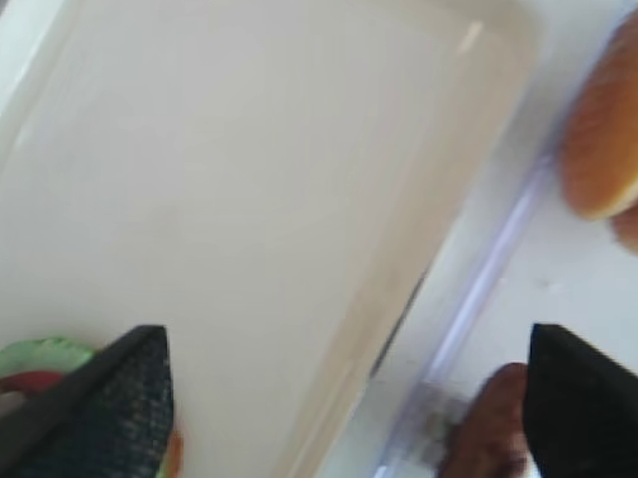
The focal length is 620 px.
The surface at (x=534, y=38) and the surface at (x=28, y=89): which is further from the camera? Format: JSON
Answer:
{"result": "surface at (x=28, y=89)"}
Is distance camera to the surface at (x=206, y=431) smaller than 10 cm? Format: JSON
Answer:
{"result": false}
How far back from the lens is the surface at (x=355, y=185)? Report lengths in cm. Format: JSON
Answer:
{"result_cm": 30.5}
Between the surface at (x=534, y=38) and the surface at (x=58, y=335), what's the distance? Report lengths in cm. Format: JSON
Answer:
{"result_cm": 27.4}
How far does the surface at (x=371, y=282) sit from the surface at (x=355, y=185)? Report lengths in cm. Format: JSON
Answer:
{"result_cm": 4.9}
